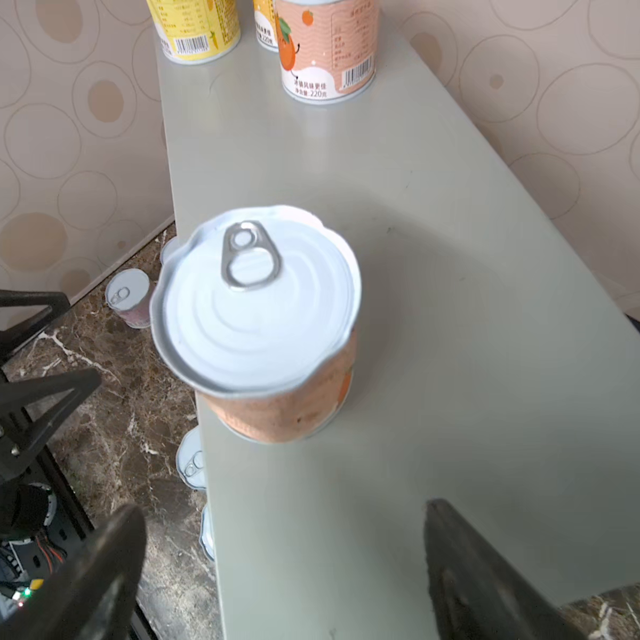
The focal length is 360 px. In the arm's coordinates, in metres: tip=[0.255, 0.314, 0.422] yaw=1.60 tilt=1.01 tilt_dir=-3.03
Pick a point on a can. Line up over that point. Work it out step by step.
Can: pixel (254, 308)
Spot straight below the gripper: (298, 528)
Error right in the image ≈ -0.008 m
Error up in the image ≈ 0.058 m
Image right, in the arm's axes = (cos(yaw), sin(yaw)) = (cos(1.60), sin(1.60)) = (-0.029, 1.000)
Image up, in the arm's axes = (-sin(yaw), cos(yaw)) = (-1.000, -0.029)
Move = error right · image right + error up · image up = -0.008 · (-0.029, 1.000) + 0.058 · (-1.000, -0.029) = (-0.058, -0.010) m
Goal = tip + move = (0.255, 0.314) + (-0.058, -0.010) = (0.197, 0.304) m
Length of the move = √((-0.058)² + (-0.010)²) = 0.059 m
Already lined up (within 0.02 m)? 0.059 ≥ 0.02, so no
